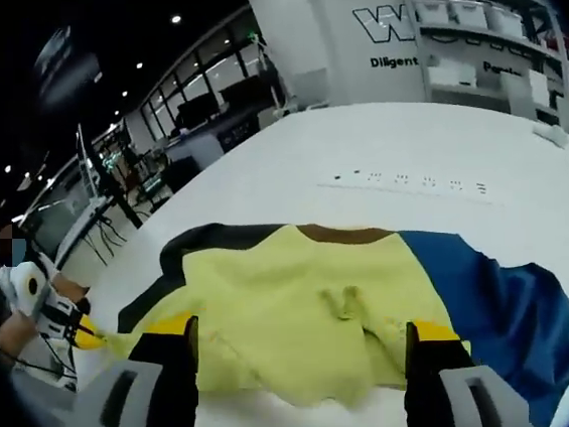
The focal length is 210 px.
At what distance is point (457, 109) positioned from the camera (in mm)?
473

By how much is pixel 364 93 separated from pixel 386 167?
2277 mm

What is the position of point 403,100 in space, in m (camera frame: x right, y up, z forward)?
(1.266, 1.267, 1.822)

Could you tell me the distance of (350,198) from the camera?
279 mm

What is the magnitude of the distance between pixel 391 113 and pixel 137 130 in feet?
22.41

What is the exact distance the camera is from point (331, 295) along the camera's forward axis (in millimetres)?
163

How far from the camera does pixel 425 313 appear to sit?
125 millimetres

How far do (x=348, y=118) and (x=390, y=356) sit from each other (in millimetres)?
655

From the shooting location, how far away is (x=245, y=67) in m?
2.98

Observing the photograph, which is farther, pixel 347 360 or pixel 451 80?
pixel 451 80

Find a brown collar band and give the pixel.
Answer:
[346,234]

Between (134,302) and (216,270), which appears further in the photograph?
(134,302)

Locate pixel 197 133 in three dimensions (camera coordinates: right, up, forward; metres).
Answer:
(-0.964, 0.888, 2.100)

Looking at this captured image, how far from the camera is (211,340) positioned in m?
0.16

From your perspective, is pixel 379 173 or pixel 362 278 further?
pixel 379 173

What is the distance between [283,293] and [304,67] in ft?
7.76

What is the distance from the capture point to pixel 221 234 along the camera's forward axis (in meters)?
0.29

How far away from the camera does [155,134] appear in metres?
5.31
